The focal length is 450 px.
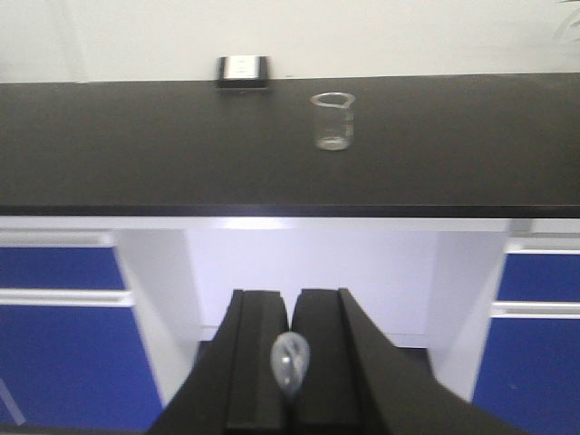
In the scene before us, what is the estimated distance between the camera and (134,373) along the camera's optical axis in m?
0.974

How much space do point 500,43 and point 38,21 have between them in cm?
128.7

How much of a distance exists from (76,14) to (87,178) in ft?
2.270

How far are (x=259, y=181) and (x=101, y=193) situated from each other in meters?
0.266

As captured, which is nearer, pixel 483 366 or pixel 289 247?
pixel 483 366

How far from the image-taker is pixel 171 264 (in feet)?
3.576

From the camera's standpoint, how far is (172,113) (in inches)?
42.68

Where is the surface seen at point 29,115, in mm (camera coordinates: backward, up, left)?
(-1113, 217, 644)

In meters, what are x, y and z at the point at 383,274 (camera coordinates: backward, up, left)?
(-1.270, -0.201, -0.264)

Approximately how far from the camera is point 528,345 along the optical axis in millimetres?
841

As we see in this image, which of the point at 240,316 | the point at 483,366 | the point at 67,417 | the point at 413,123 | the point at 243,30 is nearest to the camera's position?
the point at 240,316

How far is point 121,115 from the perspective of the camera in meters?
1.085

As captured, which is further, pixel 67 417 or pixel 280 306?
pixel 67 417

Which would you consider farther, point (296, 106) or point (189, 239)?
point (189, 239)

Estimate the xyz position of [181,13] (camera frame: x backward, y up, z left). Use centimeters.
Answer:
(-123.7, 52.3, 29.8)

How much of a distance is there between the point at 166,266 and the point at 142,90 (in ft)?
1.727

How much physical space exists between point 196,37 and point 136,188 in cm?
66.8

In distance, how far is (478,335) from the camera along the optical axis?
87.2 cm

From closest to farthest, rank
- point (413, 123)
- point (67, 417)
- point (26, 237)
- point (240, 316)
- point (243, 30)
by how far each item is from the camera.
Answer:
point (240, 316) < point (26, 237) < point (413, 123) < point (67, 417) < point (243, 30)

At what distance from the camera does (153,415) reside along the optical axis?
1.060 meters

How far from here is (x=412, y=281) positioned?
1.271 metres

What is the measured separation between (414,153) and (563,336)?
42.9cm

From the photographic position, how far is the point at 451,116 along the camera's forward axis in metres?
0.996
